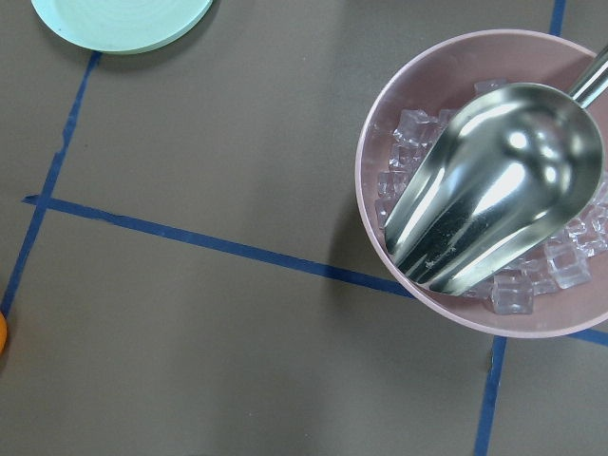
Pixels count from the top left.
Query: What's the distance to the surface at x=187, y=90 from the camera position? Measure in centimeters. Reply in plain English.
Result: Judging by eye, the surface at x=187, y=90 is 39.7 centimeters from the camera.
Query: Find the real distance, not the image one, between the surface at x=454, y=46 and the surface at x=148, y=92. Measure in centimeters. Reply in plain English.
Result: Measured in 3D, the distance from the surface at x=454, y=46 to the surface at x=148, y=92 is 26.4 centimeters.
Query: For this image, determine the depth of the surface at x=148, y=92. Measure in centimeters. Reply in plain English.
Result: The camera sees the surface at x=148, y=92 at a depth of 39.8 centimeters.
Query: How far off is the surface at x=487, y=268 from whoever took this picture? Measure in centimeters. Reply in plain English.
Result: The depth of the surface at x=487, y=268 is 29.0 centimeters.
